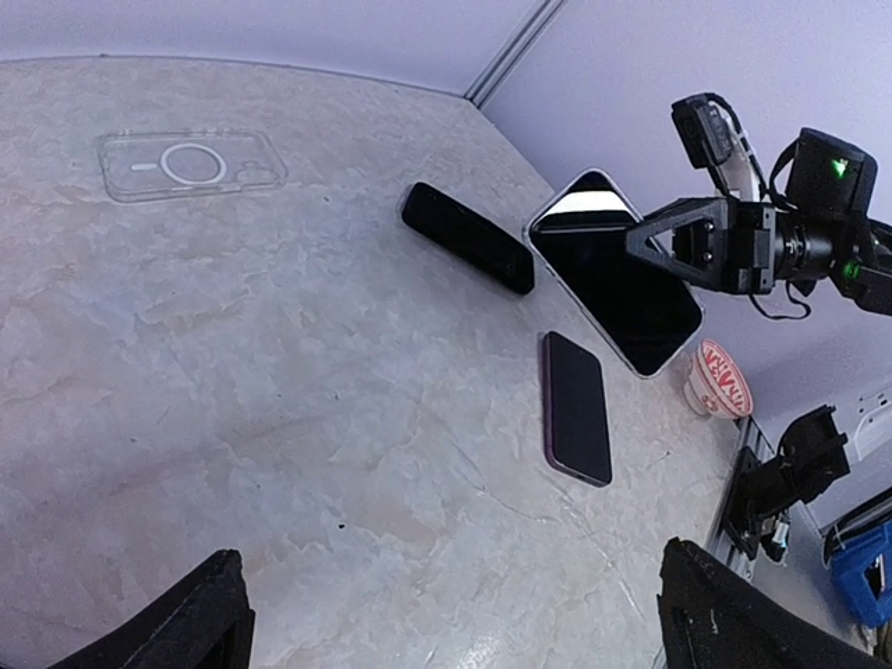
(1) What advance is still needed to bring the fingertips level with the phone at (577, 435) (inches)? Reply in plain English.
Solution: Approx. 10.1 in.
(2) What lateral offset do the fingertips have to make up to be aligned with the phone at (577, 435) (inches)? Reply in plain English.
Solution: 4.3 in to the right, more or less.
